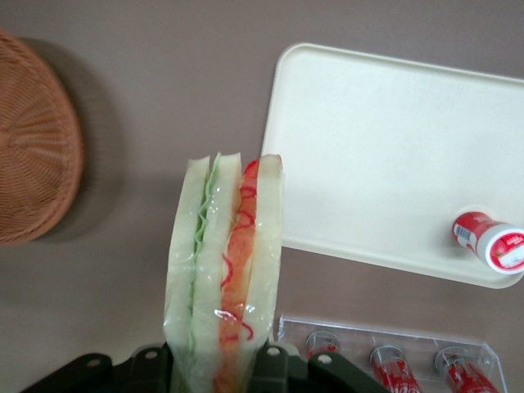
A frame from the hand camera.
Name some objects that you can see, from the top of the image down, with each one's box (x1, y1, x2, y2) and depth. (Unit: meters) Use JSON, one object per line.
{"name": "brown wicker basket", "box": [0, 29, 84, 245], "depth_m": 0.452}
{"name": "white tray", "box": [263, 44, 524, 288], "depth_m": 0.419}
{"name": "red soda can", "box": [453, 212, 524, 274], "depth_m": 0.350}
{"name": "clear plastic container", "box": [277, 316, 508, 393], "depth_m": 0.484}
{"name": "red soda can", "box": [306, 331, 340, 359], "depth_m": 0.479}
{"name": "red soda can", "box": [370, 346, 422, 393], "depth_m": 0.446}
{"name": "red soda can", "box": [435, 347, 499, 393], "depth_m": 0.436}

